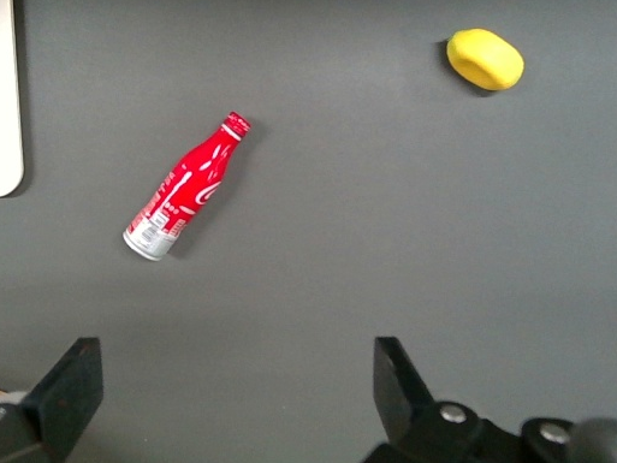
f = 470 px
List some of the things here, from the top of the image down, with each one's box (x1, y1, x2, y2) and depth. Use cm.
- yellow lemon: [446, 29, 524, 91], 48.5 cm
- red bottle: [123, 112, 250, 261], 51.1 cm

